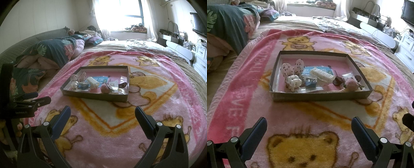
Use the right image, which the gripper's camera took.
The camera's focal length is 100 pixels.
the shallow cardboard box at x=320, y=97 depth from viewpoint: 26.7 cm
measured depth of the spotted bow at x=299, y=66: 32.5 cm
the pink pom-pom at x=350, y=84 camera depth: 26.8 cm
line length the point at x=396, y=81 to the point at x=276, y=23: 122.2 cm
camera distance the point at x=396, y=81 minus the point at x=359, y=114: 17.0 cm
